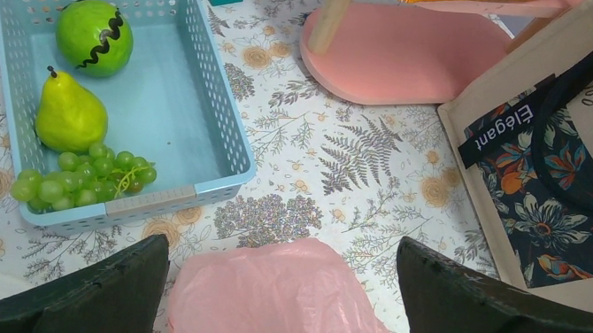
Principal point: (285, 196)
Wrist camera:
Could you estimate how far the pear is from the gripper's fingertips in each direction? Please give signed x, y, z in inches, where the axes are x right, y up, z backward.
(-8.1, 3.8, -8.8)

